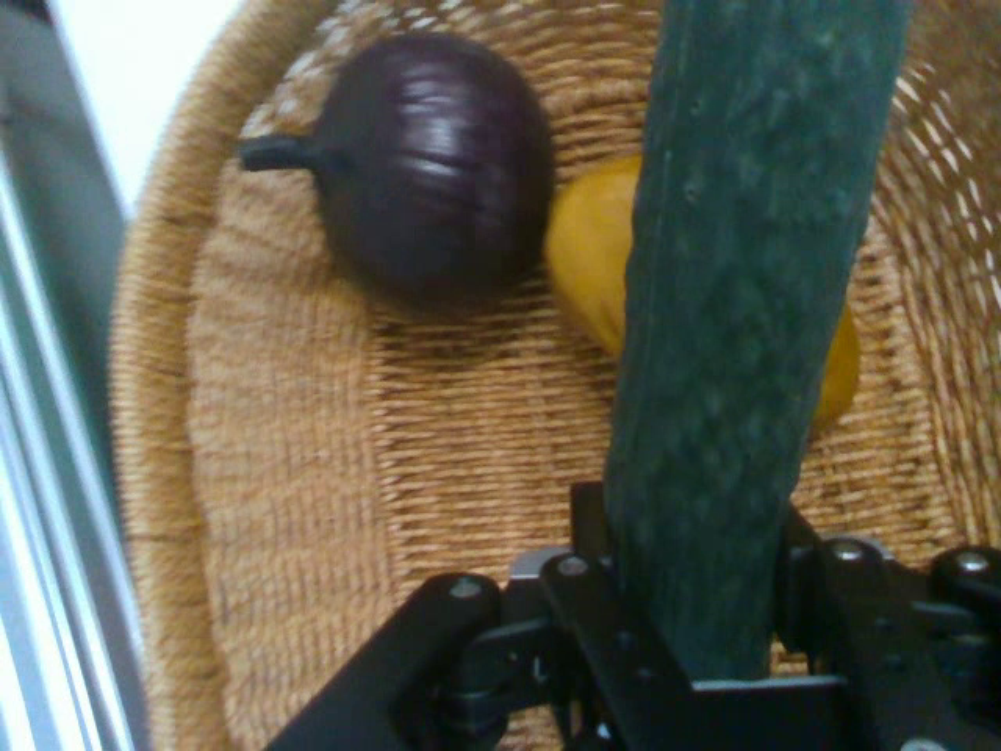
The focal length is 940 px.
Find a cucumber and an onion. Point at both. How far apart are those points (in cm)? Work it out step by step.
Cucumber: at (745, 313), depth ≈ 12.8 cm
Onion: at (423, 165), depth ≈ 24.9 cm
Offset in the image plane ≈ 7.1 cm
Depth offset = 24.9 − 12.8 = 12.1 cm
Total distance = √(offset in the image plane² + depth offset²) = √(7.1² + 12.1²) = 14.0 cm
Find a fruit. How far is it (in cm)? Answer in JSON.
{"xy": [587, 257], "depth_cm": 24.2}
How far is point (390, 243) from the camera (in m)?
0.258
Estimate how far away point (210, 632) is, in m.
0.285
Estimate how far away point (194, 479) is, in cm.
29.5
